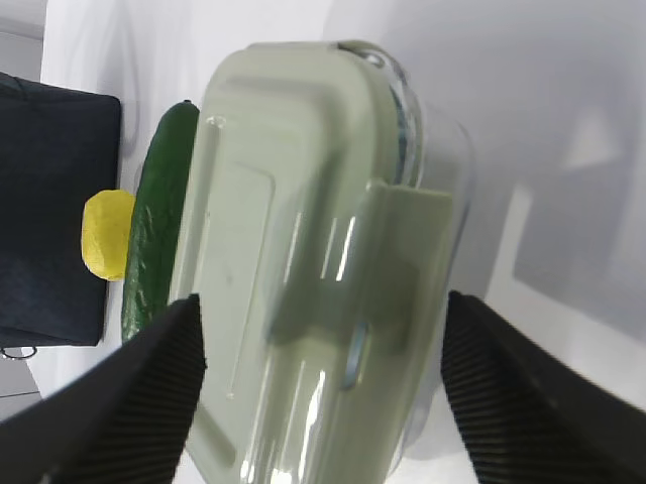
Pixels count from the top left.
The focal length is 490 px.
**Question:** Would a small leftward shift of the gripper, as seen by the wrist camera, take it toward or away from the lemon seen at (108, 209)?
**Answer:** Toward

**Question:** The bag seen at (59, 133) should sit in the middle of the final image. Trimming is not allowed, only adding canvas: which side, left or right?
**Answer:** Left

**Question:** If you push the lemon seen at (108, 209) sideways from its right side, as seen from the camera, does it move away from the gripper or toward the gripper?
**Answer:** Away from the gripper

